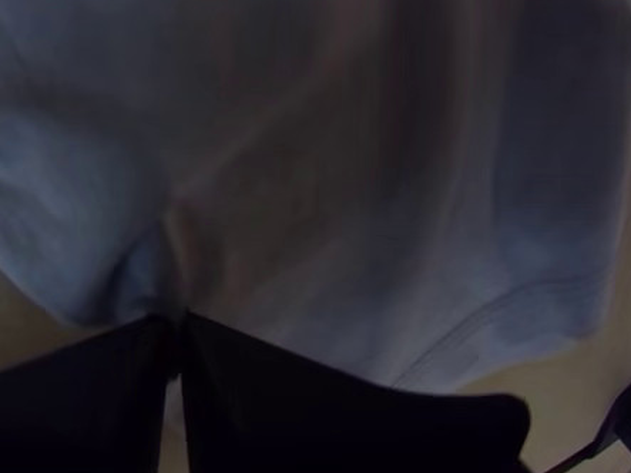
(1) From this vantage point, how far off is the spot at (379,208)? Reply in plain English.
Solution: The depth at the spot at (379,208) is 4.9 inches.
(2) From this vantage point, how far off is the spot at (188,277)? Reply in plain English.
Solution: The depth at the spot at (188,277) is 4.3 inches.
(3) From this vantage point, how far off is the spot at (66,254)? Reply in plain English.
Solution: The depth at the spot at (66,254) is 3.7 inches.
